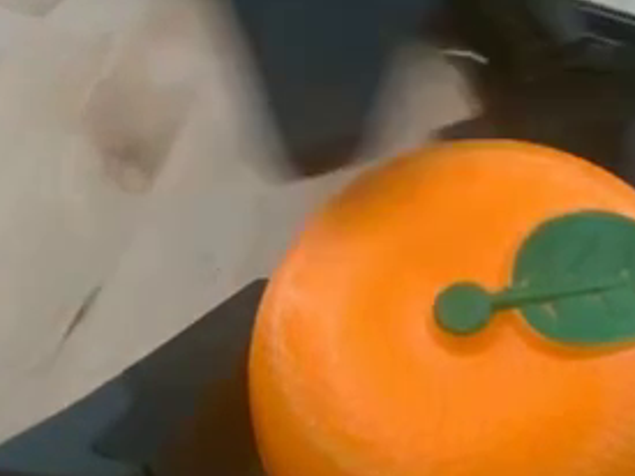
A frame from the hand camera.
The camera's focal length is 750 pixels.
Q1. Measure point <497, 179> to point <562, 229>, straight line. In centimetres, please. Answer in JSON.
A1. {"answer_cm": 1.0}

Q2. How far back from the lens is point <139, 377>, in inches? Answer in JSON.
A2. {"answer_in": 3.0}

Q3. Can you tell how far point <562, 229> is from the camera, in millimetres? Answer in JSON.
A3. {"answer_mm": 73}

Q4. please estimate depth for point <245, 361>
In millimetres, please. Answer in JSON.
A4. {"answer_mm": 84}

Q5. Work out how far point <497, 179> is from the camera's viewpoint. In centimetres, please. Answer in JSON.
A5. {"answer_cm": 7.9}

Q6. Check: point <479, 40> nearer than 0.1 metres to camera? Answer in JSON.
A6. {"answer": false}

